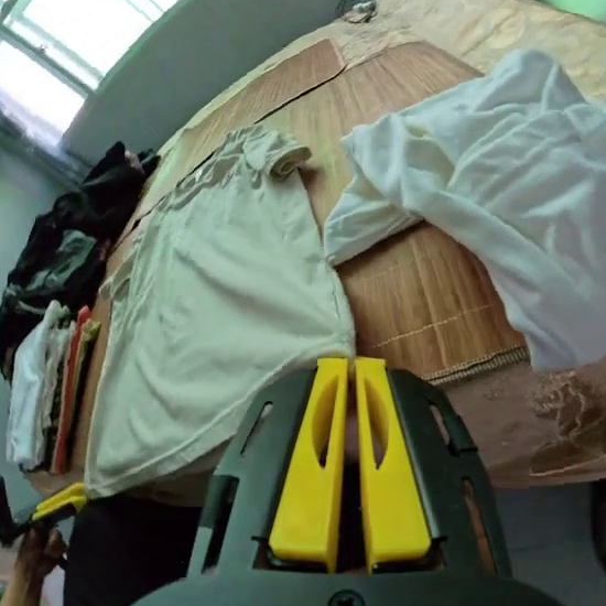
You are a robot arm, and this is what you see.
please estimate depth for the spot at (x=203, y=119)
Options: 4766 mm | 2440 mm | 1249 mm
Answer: 1249 mm
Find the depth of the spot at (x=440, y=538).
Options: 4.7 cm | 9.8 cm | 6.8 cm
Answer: 4.7 cm
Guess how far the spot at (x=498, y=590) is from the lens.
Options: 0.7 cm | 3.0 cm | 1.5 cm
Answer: 3.0 cm
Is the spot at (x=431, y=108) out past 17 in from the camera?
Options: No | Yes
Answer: No
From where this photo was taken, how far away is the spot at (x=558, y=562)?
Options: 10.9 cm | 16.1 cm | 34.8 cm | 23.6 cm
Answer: 34.8 cm
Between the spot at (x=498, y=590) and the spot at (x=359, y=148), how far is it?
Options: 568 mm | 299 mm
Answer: 299 mm
